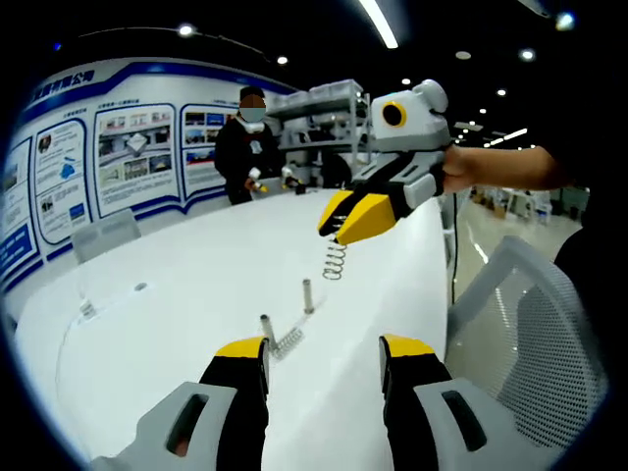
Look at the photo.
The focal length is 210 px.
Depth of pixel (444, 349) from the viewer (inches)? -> About 8.5 inches from the camera.
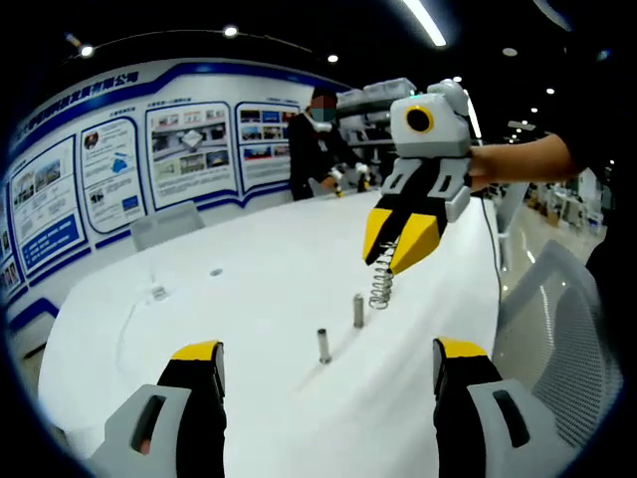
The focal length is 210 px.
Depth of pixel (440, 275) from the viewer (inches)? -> About 16.4 inches from the camera.
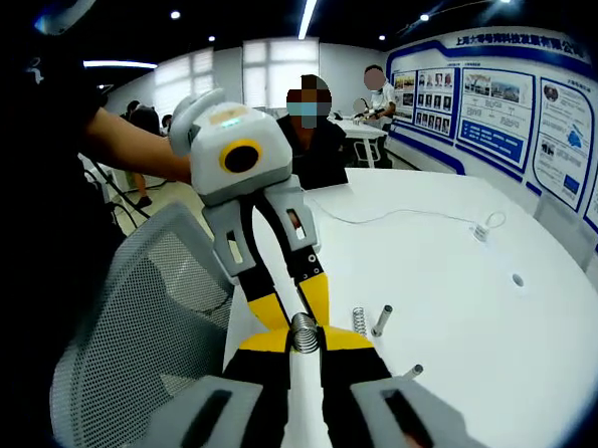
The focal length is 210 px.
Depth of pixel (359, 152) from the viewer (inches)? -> About 90.7 inches from the camera.
